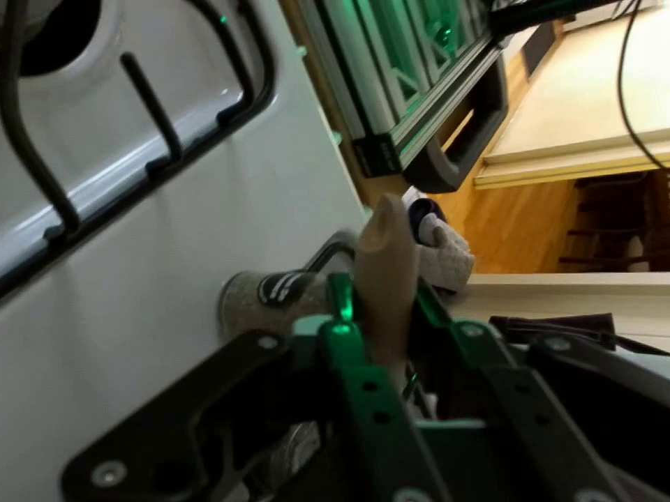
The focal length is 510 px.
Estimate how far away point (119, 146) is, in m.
0.26
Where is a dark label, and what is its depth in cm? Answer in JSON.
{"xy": [270, 299], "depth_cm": 24.7}
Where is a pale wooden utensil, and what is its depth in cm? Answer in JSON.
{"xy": [387, 259], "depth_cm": 14.4}
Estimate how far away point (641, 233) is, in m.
3.37
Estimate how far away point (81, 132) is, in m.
0.25
